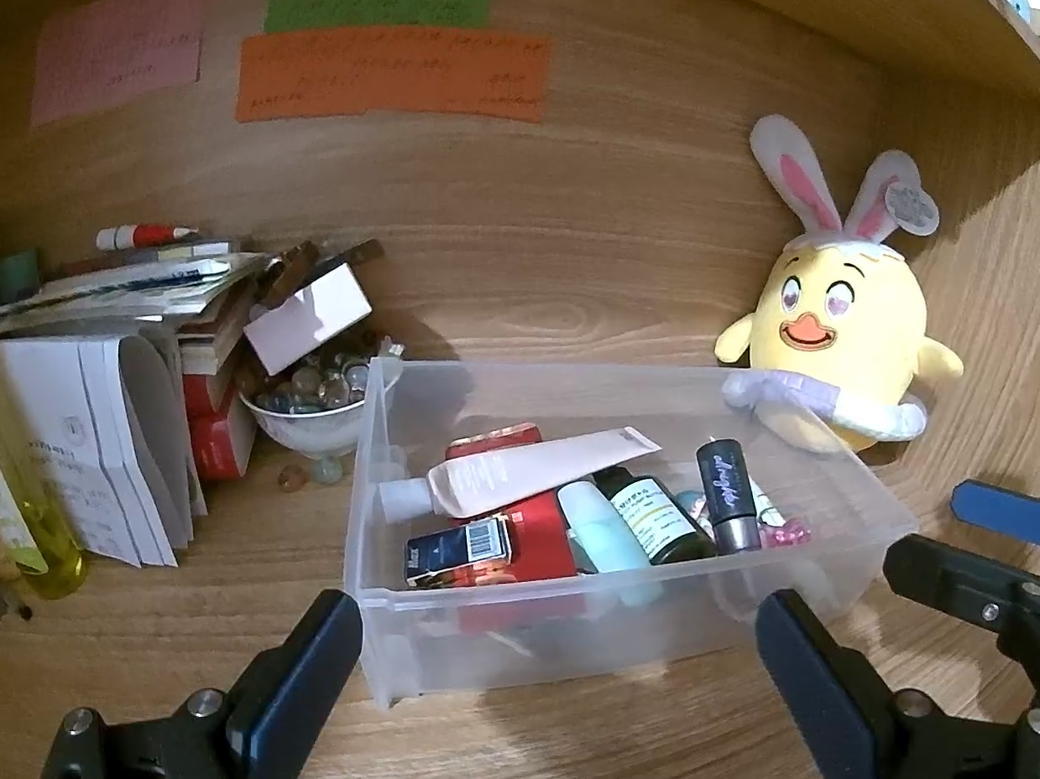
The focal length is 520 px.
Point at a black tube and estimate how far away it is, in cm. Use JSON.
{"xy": [729, 490], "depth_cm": 25.7}
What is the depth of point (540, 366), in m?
0.29
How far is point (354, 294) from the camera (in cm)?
26.6
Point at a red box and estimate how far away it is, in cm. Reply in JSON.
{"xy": [540, 541], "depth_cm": 23.8}
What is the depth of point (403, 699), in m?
0.19
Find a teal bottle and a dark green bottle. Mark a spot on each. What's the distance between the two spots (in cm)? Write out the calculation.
Teal bottle: pixel (603, 532), depth ≈ 23.4 cm
Dark green bottle: pixel (653, 520), depth ≈ 24.2 cm
Offset across the image ≈ 2.5 cm
Depth offset = 24.2 - 23.4 = 0.8 cm
Total distance = sqrt(offset across the image^2 + depth offset^2) = sqrt(2.5^2 + 0.8^2) = 2.6 cm
